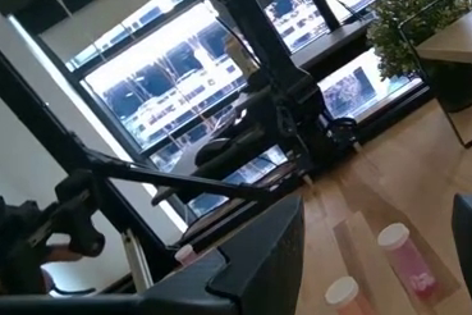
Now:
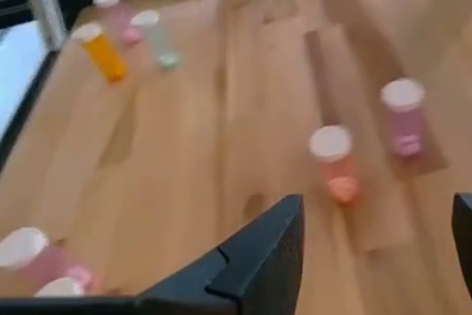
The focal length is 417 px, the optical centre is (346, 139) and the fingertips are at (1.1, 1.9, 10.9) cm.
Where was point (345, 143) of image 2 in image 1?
[352, 286]
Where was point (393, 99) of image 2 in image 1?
[386, 240]
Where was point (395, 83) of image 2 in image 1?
[386, 229]
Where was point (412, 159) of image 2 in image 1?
[430, 291]
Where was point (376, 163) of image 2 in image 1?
[400, 305]
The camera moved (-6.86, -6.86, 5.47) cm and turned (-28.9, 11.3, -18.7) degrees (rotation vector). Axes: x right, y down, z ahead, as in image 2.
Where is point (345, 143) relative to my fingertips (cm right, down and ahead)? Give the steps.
In image 1: (352, 286)
Lens distortion: small
With the camera's turn undone = (352, 286) rotated by (28.9, -11.3, 18.7) degrees = (258, 54)
Disparity in y = 54 − 143 = -89 px
Pixels from centre = 54 − 139 = -85 px
Depth = (focal length × move down − pixels from centre × move ahead) ÷ disparity = (417 × (-6.86) − (-85) × 5.47) ÷ (-89) = (-2860.62 − (-464.95)) ÷ (-89) = -2395.67 ÷ (-89) = 26.9 cm
Right of the camera = (x − centre x) × depth ÷ focal length = (345 − 346) × 26.9 ÷ 417 = -0.1 cm
Down from the camera = (y − centre y) × depth ÷ focal length = (143 − 139) × 26.9 ÷ 417 = 0.3 cm
Offset = (right, down, depth) − fingertips = (-0.1, 0.3, 26.9) − (1.1, 1.9, 10.9) = (-1.2, -1.6, 16.0) cm
Between the fingers? no
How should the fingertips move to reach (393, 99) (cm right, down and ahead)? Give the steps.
In image 1: (386, 240)
Lens distortion: small
With the camera's turn undone = (386, 240) rotated by (28.9, -11.3, 18.7) degrees = (303, 22)
Disparity in x = 303 − 393 = -90 px
Pixels from centre = 303 − 346 = -43 px
Depth = (focal length × move right − pixels from centre × move ahead) ÷ disparity = (417 × (-6.86) − (-43) × 5.47) ÷ (-90) = (-2860.62 − (-235.21)) ÷ (-90) = -2625.41 ÷ (-90) = 29.2 cm
Right of the camera = (x − centre x) × depth ÷ focal length = (393 − 346) × 29.2 ÷ 417 = 3.3 cm
Down from the camera = (y − centre y) × depth ÷ focal length = (99 − 139) × 29.2 ÷ 417 = -2.8 cm
Offset = (right, down, depth) − fingertips = (3.3, -2.8, 29.2) − (1.1, 1.9, 10.9) = (2.2, -4.7, 18.3) cm
Between the fingers? no
